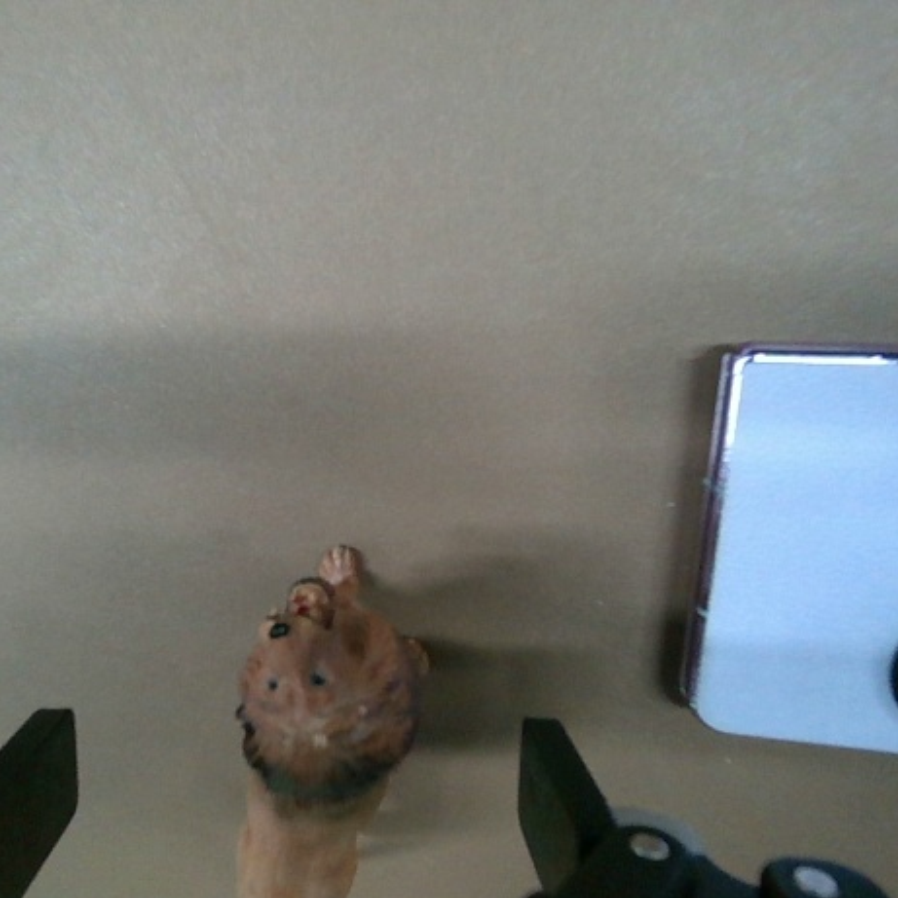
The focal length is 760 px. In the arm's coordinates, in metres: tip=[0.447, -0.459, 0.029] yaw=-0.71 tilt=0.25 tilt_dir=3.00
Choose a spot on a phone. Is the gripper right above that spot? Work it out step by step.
Phone: at (828, 546)
Going straight down, the gripper lands at: (299, 761)
Gap right in the image ≈ 0.104 m
Gap up in the image ≈ 0.049 m
Image right, in the arm's axes = (cos(yaw), sin(yaw)) = (cos(-0.71), sin(-0.71)) = (0.758, -0.652)
Image up, in the arm's axes = (-sin(yaw), cos(yaw)) = (0.652, 0.758)
Move = gap right × image right + gap up × image up = 0.104 × (0.758, -0.652) + 0.049 × (0.652, 0.758) = (0.111, -0.031) m
New position = tip + move = (0.447, -0.459) + (0.111, -0.031) = (0.558, -0.490) m
Length of the move = √(0.111² + (-0.031)²) = 0.115 m
Lined up (within 0.02 m)? 0.115 ≥ 0.02, so no
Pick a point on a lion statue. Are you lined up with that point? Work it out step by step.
Lion statue: at (312, 750)
Going straight down, the gripper lands at: (299, 761)
Gap right in the image ≈ 0.013 m
Gap up in the image ≈ 0.027 m
Image right, in the arm's axes = (cos(yaw), sin(yaw)) = (cos(-0.71), sin(-0.71)) = (0.758, -0.652)
Image up, in the arm's axes = (-sin(yaw), cos(yaw)) = (0.652, 0.758)
Move = gap right × image right + gap up × image up = 0.013 × (0.758, -0.652) + 0.027 × (0.652, 0.758) = (0.027, 0.012) m
New position = tip + move = (0.447, -0.459) + (0.027, 0.012) = (0.474, -0.447) m
Length of the move = √(0.027² + 0.012²) = 0.030 m
Lined up (within 0.02 m)? 0.030 ≥ 0.02, so no
